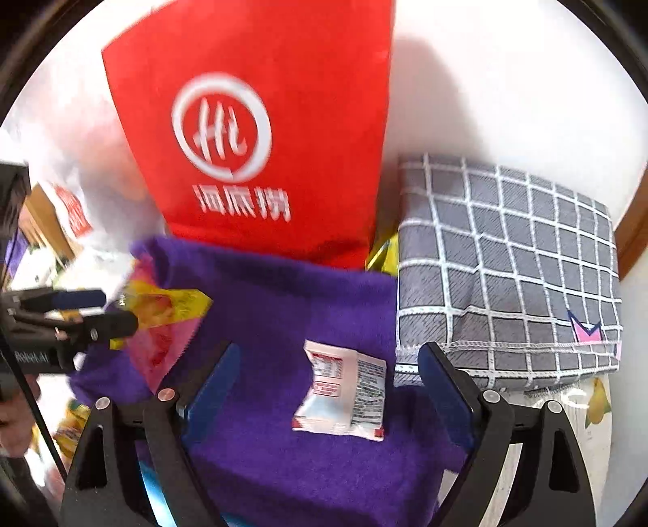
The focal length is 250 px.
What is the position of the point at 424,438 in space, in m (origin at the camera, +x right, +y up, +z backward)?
(0.065, -0.111, -0.136)

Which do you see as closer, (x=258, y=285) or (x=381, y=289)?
(x=381, y=289)

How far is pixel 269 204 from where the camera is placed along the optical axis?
0.18 m

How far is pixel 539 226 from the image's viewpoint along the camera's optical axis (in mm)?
197

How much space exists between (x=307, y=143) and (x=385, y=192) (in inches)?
6.26

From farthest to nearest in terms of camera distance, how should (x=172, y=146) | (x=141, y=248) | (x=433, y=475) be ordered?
(x=141, y=248)
(x=172, y=146)
(x=433, y=475)

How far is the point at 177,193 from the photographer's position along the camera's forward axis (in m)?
0.19

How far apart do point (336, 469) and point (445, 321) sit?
133mm

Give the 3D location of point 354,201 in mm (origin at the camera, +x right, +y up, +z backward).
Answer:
(18, 52, -171)

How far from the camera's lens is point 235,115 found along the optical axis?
0.13 m

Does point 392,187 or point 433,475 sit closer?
point 433,475

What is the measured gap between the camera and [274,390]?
179 mm

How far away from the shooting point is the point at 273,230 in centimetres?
20.5

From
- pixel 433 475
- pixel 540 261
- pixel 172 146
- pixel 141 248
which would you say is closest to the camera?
pixel 433 475

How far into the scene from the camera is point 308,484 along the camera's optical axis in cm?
13.3

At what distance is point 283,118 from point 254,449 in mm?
227

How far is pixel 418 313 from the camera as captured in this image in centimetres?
16.5

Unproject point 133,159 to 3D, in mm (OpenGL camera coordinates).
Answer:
(-223, 133, -194)

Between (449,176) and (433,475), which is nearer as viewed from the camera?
(433,475)

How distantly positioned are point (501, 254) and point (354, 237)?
137 millimetres

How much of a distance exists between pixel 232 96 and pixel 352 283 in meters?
0.17

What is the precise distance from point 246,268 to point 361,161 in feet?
0.47

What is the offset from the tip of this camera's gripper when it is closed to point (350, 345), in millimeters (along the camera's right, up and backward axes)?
(16, -22, -72)

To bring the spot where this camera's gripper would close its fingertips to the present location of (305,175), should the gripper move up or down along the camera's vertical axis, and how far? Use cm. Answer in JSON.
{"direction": "up", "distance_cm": 10.4}

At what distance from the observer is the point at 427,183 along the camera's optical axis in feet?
0.72

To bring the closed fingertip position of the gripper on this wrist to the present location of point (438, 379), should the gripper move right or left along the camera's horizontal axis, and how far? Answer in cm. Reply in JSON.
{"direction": "right", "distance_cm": 4.1}

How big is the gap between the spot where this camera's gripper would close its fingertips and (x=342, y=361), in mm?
53
